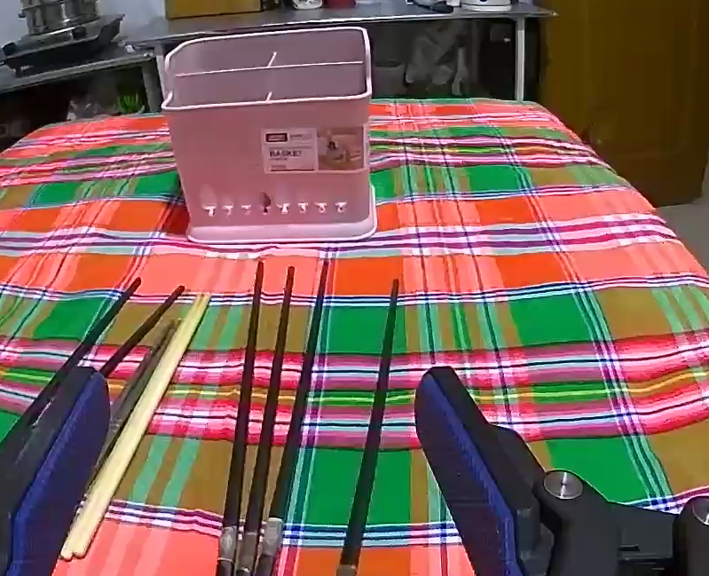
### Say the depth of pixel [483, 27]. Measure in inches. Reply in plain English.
The depth of pixel [483, 27] is 64.9 in.

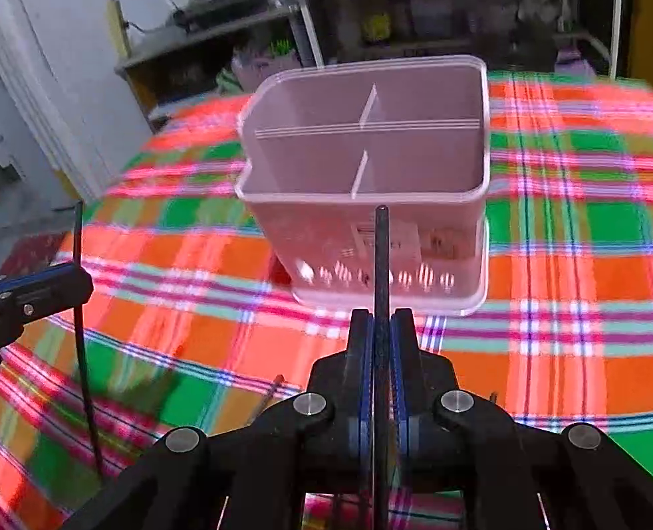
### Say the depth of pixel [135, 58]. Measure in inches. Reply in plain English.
The depth of pixel [135, 58] is 48.8 in.

